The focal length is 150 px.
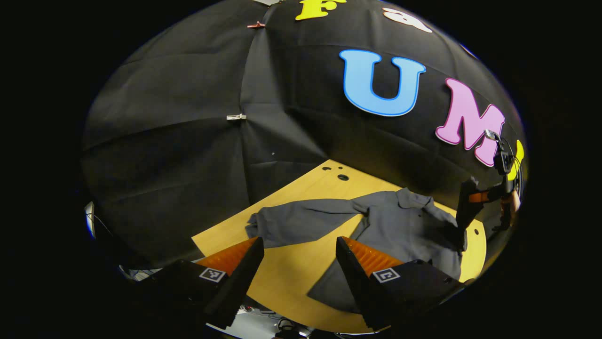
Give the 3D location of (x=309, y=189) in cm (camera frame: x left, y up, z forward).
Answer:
(-3.3, -6.8, 55.1)

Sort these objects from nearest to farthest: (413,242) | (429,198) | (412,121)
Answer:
(413,242) < (412,121) < (429,198)

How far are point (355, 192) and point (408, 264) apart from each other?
0.513 m

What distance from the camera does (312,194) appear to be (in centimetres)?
52.5

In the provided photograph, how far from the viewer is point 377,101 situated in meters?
0.456

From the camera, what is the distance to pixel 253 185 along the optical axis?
32.15 inches

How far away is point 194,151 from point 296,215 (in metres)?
0.533

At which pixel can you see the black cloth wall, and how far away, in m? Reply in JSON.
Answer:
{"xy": [188, 141], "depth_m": 0.500}

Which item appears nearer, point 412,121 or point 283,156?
point 412,121

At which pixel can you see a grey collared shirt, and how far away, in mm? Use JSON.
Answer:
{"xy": [400, 226], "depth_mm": 387}

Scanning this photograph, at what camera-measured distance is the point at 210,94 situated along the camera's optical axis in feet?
1.601

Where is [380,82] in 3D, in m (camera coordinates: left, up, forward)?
(-0.295, 0.384, 0.403)

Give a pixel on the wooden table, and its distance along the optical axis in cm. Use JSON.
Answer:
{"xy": [291, 268], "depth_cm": 26.1}

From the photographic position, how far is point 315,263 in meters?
0.276

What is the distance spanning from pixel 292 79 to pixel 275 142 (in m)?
0.388

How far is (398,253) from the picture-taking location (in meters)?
0.294

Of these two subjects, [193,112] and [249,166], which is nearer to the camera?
[193,112]

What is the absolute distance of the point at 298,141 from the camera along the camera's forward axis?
779 millimetres

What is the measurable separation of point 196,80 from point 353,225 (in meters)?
0.859

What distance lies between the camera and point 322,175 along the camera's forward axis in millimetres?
652
